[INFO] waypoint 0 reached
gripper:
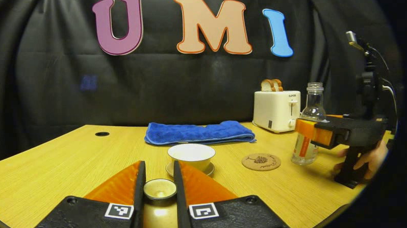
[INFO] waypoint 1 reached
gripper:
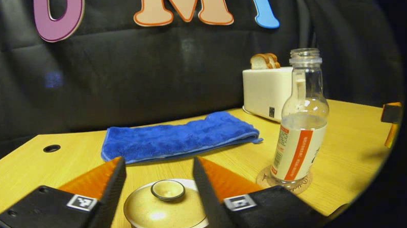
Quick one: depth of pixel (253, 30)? 52.2 centimeters.
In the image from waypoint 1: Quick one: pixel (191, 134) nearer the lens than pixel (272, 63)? Yep.
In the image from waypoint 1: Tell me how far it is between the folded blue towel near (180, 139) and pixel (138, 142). 8.3 centimeters.
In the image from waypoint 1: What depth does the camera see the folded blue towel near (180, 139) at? 31.5 centimeters.
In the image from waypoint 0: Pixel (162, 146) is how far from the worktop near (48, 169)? 30.9 centimeters.
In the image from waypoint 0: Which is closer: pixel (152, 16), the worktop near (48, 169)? The worktop near (48, 169).
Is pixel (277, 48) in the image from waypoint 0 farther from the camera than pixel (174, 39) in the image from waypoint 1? Yep.
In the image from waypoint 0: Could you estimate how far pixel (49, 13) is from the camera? 33.8 centimeters.
